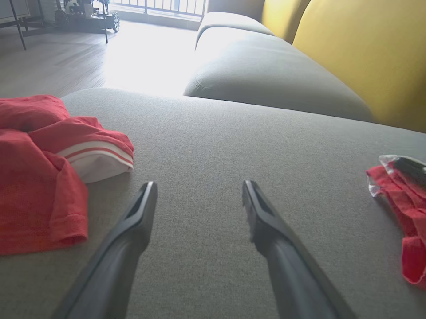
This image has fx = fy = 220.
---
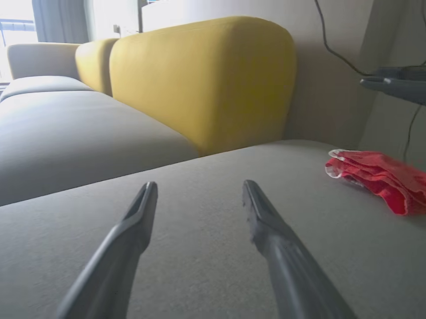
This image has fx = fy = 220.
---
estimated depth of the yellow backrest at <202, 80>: 0.642 metres
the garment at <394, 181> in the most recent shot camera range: 0.315 metres
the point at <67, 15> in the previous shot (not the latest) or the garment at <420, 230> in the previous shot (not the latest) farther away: The point at <67, 15> in the previous shot (not the latest)
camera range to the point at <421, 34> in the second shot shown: 0.555 metres
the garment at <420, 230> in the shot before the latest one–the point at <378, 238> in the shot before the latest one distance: 0.034 metres
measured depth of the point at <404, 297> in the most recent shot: 0.190 metres
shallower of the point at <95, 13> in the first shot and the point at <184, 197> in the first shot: The point at <184, 197> in the first shot
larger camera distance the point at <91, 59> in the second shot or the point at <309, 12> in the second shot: The point at <91, 59> in the second shot
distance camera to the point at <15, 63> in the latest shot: 1.989 metres
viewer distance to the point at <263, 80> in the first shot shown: 0.639 metres
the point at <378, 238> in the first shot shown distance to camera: 0.211 metres
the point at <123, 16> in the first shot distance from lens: 3.326 metres
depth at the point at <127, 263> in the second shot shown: 0.067 metres
